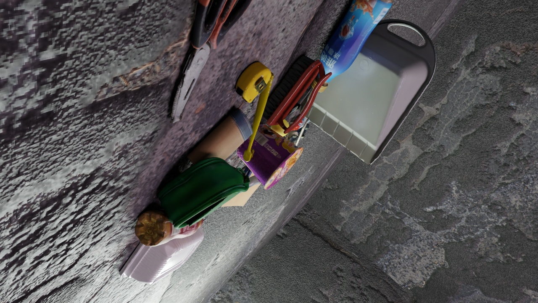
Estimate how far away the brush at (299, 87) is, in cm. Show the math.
Opposite edges: (321, 61), (277, 131)
Physical size across the line of sight ≈ 15.1 cm
Apparent size = √((321 − 277)² + (131 − 61)²) = 83 px
Focal length ≈ 390 px
Distance from the camera = focal length × physical size / apparent size = 390 × 15.1 / 83 = 71.0 cm
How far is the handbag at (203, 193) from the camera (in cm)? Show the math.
Opposite edges: (168, 219), (243, 170)
Physical size across the line of sight ≈ 14.5 cm
Apparent size = √((243 − 168)² + (219 − 170)²) = 90 px
Distance from the camera = focal length × physical size / apparent size = 390 × 14.5 / 90 = 62.8 cm
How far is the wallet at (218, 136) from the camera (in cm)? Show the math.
Opposite edges: (243, 112), (193, 163)
Physical size across the line of sight ≈ 11.8 cm
Apparent size = √((243 − 193)² + (163 − 112)²) = 71 px
Distance from the camera = focal length × physical size / apparent size = 390 × 11.8 / 71 = 64.8 cm
